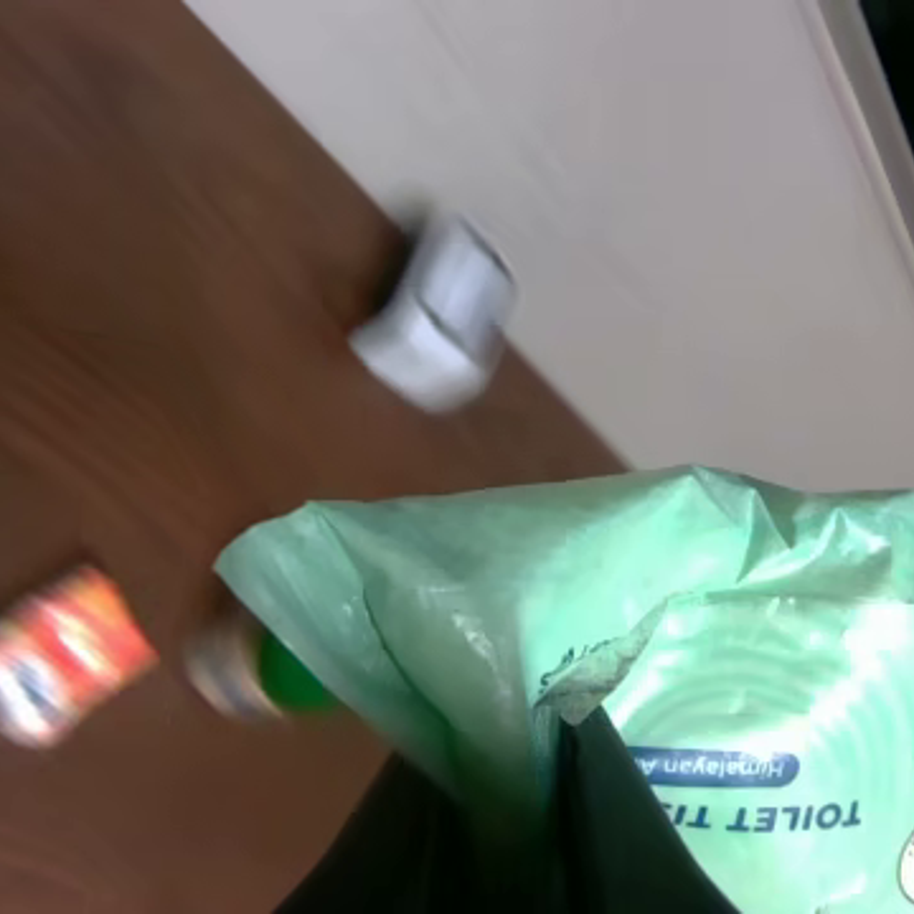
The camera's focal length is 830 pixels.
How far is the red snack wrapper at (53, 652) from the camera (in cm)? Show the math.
Physical span ≈ 6.6 cm
Edges: (18, 605), (93, 705)
Span in pixels = √((93 - 18)² + (705 - 605)²) = 125 px
Distance = focal length · physical span / span in pixels = 830 · 6.6 / 125 = 43.8 cm
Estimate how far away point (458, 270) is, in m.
0.637
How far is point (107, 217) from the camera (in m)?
0.494
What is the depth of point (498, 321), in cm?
66.9
